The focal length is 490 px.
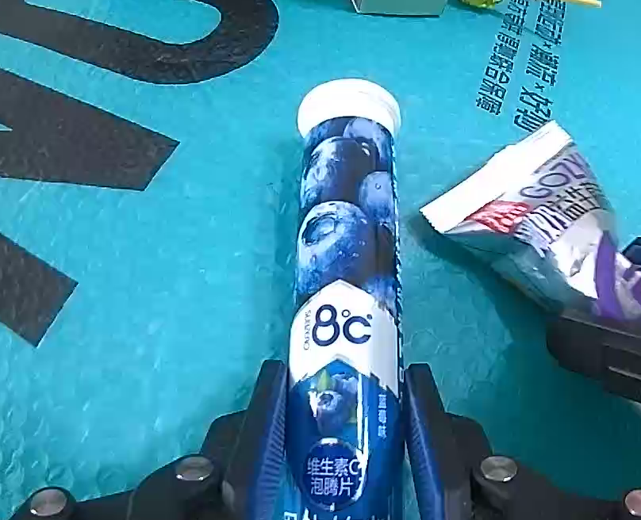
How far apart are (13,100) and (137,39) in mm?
60

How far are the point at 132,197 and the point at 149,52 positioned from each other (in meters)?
0.073

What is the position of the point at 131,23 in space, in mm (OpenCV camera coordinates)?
(-86, -106, 190)

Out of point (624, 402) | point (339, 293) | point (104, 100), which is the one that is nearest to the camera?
point (339, 293)

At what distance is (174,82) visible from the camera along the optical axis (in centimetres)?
17.5

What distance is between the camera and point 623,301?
112 mm

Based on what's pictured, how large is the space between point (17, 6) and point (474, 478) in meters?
0.274

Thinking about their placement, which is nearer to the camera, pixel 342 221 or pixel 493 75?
pixel 342 221

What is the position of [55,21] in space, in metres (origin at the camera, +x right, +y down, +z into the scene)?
(-0.127, -0.112, 0.187)

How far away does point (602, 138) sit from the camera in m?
0.194

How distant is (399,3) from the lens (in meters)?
0.203

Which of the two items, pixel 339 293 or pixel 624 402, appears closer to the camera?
pixel 339 293

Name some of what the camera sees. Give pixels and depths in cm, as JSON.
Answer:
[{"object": "blue effervescent-tablet tube", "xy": [347, 316], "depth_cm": 11.1}]

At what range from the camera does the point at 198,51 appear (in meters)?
0.184

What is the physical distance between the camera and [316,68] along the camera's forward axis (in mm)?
187

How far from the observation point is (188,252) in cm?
14.5

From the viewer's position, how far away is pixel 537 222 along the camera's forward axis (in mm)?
130

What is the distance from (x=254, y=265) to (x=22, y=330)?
75mm
